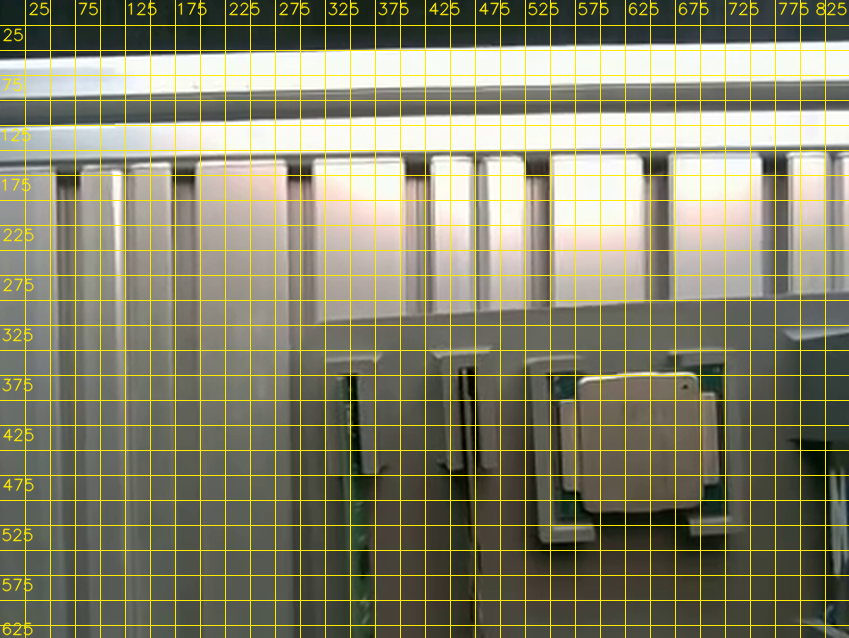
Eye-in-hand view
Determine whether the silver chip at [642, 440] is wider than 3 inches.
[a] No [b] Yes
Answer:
[a]
